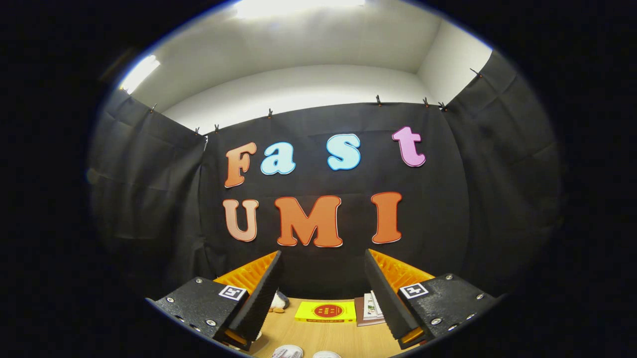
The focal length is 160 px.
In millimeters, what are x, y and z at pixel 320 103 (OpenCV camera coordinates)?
(-30, -924, 1412)

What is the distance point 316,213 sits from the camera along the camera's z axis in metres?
0.84

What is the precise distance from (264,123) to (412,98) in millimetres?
1632

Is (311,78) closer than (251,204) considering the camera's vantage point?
No

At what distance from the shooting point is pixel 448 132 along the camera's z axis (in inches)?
32.14

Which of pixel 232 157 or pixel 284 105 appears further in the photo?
pixel 284 105

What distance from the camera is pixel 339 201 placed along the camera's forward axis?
32.69 inches

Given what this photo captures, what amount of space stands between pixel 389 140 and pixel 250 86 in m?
1.88

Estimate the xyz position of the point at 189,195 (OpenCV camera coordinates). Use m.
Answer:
(-1.036, 0.086, 0.942)

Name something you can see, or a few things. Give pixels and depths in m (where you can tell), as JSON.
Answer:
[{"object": "pale wall", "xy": [298, 84], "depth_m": 1.507}, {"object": "wooden table", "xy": [323, 335]}]

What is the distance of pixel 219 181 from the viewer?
104.1 cm

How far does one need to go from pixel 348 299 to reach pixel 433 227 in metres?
0.65

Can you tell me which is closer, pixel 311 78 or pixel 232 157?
pixel 232 157

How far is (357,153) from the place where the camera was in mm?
879

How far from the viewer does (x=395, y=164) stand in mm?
831

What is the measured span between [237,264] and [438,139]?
1.63 meters

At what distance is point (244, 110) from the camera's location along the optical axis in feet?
4.75

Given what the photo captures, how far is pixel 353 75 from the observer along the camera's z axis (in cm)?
152.0
